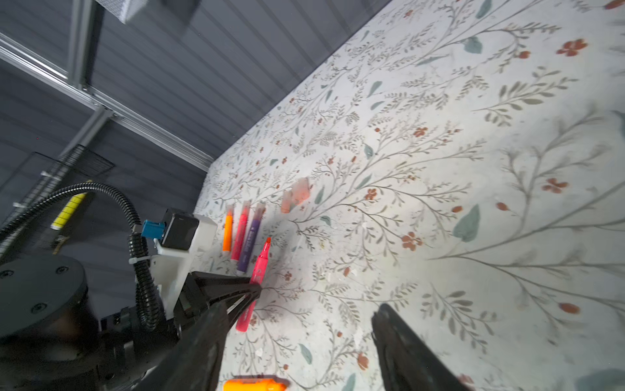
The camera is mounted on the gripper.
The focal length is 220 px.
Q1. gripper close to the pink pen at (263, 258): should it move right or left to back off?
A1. right

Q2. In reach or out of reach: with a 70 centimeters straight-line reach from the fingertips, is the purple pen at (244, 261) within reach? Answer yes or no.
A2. yes

